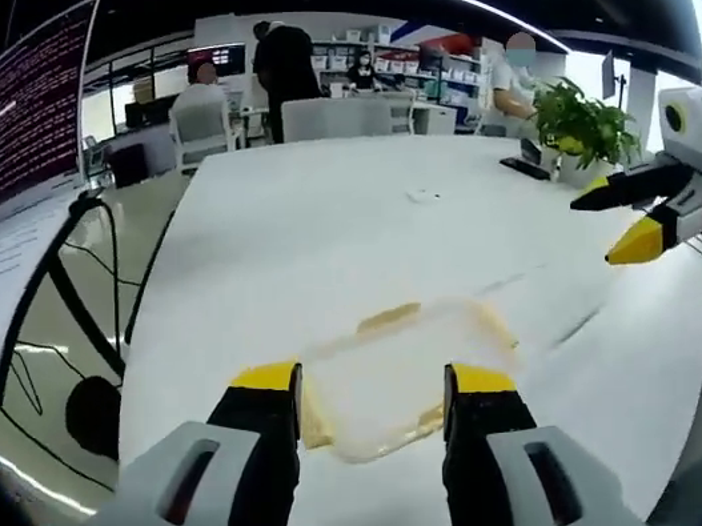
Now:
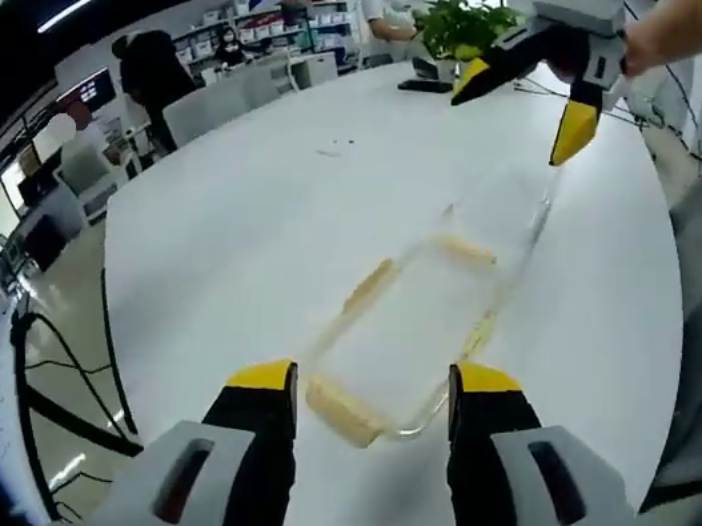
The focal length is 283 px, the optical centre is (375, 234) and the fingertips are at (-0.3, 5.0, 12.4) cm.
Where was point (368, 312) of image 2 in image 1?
[375, 342]
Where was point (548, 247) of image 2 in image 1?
[571, 351]
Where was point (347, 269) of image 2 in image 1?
[378, 299]
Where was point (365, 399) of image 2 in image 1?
[335, 409]
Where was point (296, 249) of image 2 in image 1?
[345, 266]
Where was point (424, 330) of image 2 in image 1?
[418, 376]
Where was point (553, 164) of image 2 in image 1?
[608, 260]
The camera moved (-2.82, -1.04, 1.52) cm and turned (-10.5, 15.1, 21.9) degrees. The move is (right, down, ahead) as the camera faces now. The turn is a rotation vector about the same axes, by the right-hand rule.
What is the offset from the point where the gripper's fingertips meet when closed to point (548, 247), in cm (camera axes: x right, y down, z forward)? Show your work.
Same point in image 1: (571, 351)
Lens distortion: too large to triangulate
Depth ≈ 26.7 cm
Right of the camera ≈ 18.9 cm
Down from the camera ≈ 1.3 cm
From the fingertips = (right, down, depth) − fingertips = (18.9, 1.3, 26.7) − (-0.3, 5.0, 12.4) = (19.2, -3.7, 14.3) cm
Would closing now pinch that exact spot? no
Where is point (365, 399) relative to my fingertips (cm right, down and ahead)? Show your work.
Same point in image 1: (335, 409)
Lens distortion: too large to triangulate
Depth ≈ 18.1 cm
Right of the camera ≈ -0.7 cm
Down from the camera ≈ 12.0 cm
From the fingertips = (right, down, depth) − fingertips = (-0.7, 12.0, 18.1) − (-0.3, 5.0, 12.4) = (-0.4, 7.0, 5.7) cm
Would closing now pinch that exact spot? no
